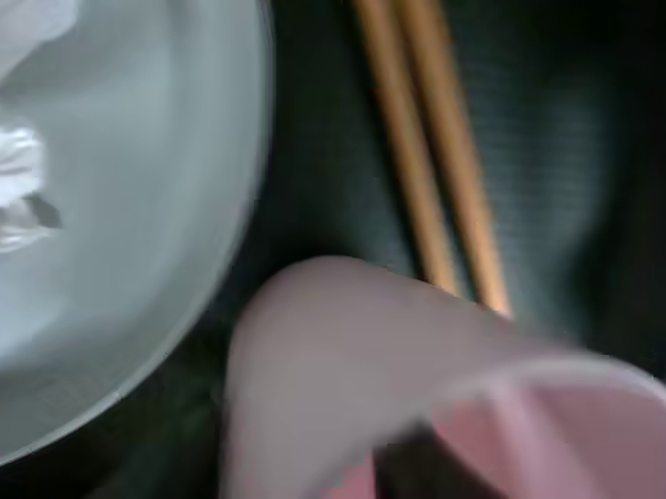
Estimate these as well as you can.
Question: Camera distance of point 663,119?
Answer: about 170mm

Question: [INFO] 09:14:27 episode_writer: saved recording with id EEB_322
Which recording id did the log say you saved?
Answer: EEB_322

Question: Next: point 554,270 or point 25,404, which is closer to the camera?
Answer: point 25,404

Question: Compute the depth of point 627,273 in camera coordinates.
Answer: about 179mm

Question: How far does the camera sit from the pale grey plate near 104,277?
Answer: about 125mm

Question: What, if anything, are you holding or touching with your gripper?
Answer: It looks like a pink cup.

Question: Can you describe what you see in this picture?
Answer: A blurry close-up shows a pink cup tipped at an angle, two thin wooden sticks and a pale grey plate with crumpled white material on it, all over a dark surface.

